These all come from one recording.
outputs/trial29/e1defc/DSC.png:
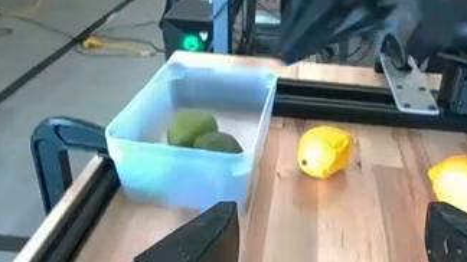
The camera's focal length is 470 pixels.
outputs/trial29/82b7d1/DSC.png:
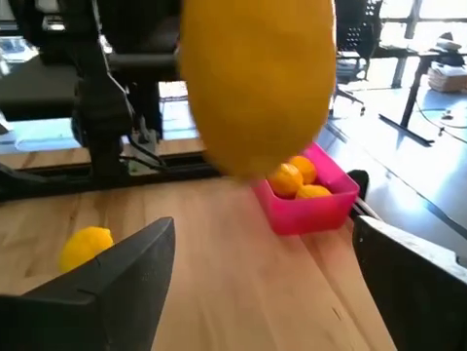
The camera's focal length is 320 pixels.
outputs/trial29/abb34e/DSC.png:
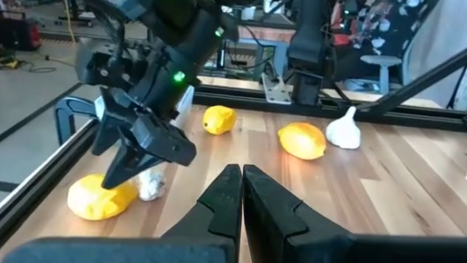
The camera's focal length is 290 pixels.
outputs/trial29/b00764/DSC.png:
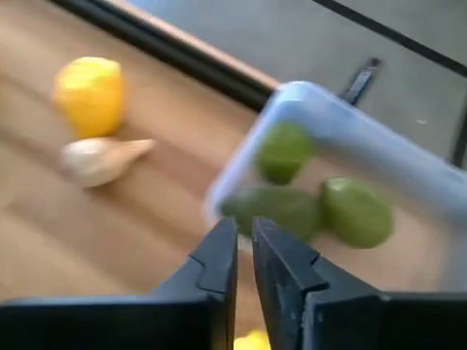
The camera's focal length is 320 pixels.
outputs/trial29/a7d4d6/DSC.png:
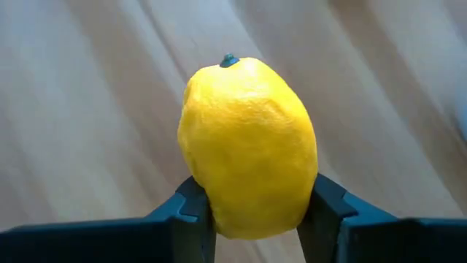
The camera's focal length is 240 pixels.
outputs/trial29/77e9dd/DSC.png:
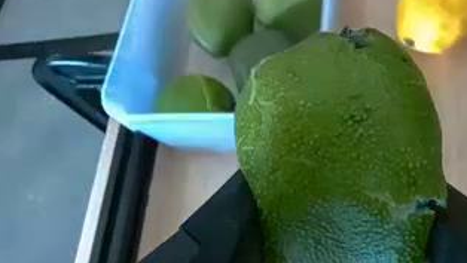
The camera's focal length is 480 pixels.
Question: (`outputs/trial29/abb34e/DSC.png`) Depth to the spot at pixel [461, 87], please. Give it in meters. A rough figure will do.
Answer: 2.9 meters

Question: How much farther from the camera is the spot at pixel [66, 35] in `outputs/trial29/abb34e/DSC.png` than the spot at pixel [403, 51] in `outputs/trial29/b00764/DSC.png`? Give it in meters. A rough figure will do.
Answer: 2.7 meters

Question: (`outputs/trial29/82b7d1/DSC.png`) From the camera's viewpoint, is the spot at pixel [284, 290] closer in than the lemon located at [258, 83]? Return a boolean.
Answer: false

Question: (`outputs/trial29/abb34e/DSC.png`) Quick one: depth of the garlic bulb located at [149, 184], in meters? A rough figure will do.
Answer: 0.3 meters

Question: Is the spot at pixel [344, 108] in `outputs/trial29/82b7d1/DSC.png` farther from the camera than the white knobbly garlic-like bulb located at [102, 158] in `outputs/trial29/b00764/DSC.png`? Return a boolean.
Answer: true

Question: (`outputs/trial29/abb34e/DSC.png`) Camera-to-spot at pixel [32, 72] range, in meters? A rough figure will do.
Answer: 3.0 meters

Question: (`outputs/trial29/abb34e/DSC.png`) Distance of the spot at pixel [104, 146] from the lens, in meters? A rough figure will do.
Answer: 0.3 meters

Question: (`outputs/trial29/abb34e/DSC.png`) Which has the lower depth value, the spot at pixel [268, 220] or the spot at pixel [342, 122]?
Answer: the spot at pixel [268, 220]

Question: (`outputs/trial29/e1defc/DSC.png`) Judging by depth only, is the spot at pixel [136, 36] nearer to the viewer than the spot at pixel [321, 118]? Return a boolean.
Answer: false

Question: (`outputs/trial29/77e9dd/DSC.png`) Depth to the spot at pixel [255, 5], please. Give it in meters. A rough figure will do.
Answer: 0.3 meters

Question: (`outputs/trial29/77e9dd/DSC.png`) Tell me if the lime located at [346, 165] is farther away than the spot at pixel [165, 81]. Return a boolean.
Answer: false

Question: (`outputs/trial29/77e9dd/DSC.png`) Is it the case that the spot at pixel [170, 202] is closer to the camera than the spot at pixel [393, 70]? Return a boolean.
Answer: false

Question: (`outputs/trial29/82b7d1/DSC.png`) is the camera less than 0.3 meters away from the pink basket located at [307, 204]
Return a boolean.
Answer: false

